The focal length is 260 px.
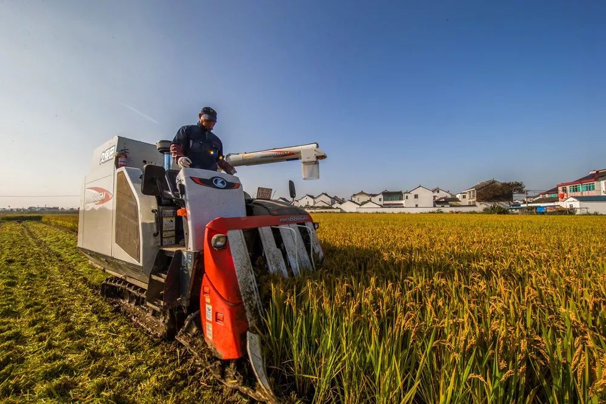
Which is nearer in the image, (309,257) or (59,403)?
(59,403)

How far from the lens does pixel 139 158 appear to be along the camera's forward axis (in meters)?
4.21

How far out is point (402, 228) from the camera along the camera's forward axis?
10.6 m

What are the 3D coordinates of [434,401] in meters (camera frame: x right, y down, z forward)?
(0.81, 1.22, 1.57)

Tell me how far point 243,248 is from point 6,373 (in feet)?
8.33

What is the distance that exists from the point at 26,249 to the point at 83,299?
8752mm

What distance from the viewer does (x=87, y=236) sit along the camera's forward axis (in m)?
4.69

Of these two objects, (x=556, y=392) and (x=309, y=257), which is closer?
(x=556, y=392)

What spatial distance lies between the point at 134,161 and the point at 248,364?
3587 millimetres

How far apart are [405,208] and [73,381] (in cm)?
5537

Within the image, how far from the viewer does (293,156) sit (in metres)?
4.50

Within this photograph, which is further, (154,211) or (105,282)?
(105,282)

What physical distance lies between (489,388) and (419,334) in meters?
0.44

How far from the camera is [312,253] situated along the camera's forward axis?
3666mm

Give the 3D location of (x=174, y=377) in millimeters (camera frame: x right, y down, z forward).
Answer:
(-1193, 1626, 2371)

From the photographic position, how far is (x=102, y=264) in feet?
14.8

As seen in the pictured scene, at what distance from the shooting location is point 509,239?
6.98m

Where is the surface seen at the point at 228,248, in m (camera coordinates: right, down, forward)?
(-0.70, 0.44, 2.42)

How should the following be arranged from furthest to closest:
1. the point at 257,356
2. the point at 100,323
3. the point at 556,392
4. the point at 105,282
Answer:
the point at 105,282 → the point at 100,323 → the point at 257,356 → the point at 556,392

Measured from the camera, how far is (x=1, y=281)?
535 centimetres

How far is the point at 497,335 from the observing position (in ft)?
5.15

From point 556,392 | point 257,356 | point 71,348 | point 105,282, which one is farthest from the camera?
point 105,282

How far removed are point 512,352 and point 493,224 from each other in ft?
51.1
